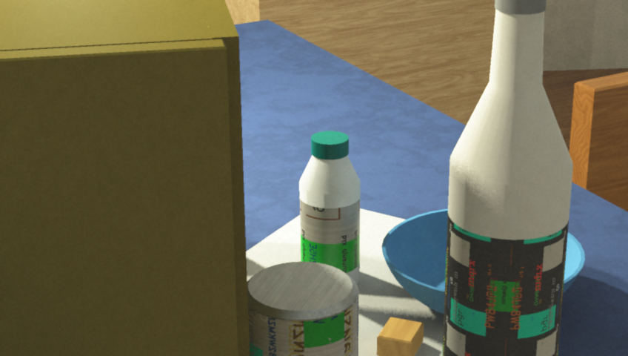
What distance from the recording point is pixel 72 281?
607mm

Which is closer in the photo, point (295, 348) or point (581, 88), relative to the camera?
point (295, 348)

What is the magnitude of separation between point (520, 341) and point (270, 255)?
1.096 ft

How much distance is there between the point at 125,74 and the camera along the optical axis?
57.0cm

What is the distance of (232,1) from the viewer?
2.75 metres

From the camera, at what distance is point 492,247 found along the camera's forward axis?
29.22 inches

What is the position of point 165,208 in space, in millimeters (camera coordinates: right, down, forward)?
(-73, 15, 600)

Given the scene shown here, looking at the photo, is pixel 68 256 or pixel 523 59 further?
pixel 523 59

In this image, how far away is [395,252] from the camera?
984mm

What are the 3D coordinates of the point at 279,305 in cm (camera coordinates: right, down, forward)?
(-2.1, 7.8, 74.3)

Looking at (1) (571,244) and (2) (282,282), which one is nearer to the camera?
(2) (282,282)

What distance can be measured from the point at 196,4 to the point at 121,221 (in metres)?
0.13

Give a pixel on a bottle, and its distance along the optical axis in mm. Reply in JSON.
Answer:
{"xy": [330, 205], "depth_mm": 961}

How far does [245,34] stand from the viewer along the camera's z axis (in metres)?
1.69

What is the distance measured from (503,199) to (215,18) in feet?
0.72

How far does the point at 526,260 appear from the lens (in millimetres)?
743

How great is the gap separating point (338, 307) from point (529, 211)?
13.0 centimetres

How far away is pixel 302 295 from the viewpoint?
29.72 inches
